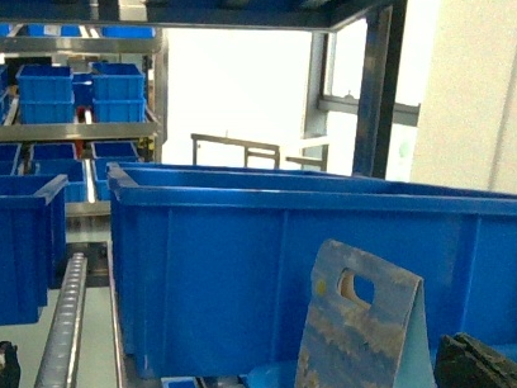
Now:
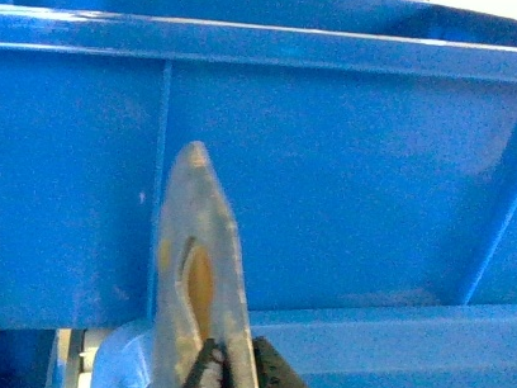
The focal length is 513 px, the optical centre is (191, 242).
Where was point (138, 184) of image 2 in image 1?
[268, 274]
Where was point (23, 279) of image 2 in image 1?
[199, 338]
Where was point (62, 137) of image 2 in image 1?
[232, 250]
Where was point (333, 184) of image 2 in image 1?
hidden
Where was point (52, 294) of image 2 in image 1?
[215, 348]
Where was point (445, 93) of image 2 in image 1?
[419, 218]
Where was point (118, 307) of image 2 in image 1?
[253, 355]
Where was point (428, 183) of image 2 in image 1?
[421, 268]
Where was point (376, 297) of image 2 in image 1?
hidden
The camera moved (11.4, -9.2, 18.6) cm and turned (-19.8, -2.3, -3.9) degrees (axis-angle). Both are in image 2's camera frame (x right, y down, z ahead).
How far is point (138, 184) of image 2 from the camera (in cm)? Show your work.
Same point in image 1: (268, 274)
Lens distortion: small
Without the rotation = (268, 274) rotated by (19.8, 2.3, 3.9) degrees = (297, 99)
Parallax in x = 297 - 138 = 159 px
Pixels from centre = 297 - 191 = 106 px
Depth = (focal length * move right - pixels from centre * move ahead) / parallax = (513 * 11.4 - 106 * 18.6) / 159 = (5848.2 - 1971.6) / 159 = 3876.6 / 159 = 24.4 cm
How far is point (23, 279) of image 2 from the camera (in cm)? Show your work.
Same point in image 1: (199, 338)
Lens distortion: small
Without the rotation = (199, 338) rotated by (19.8, 2.3, 3.9) degrees = (219, 160)
Parallax in x = 219 - 23 = 196 px
Pixels from centre = 219 - 191 = 28 px
Depth = (focal length * move right - pixels from centre * move ahead) / parallax = (513 * 11.4 - 28 * 18.6) / 196 = (5848.2 - 520.8) / 196 = 5327.4 / 196 = 27.2 cm
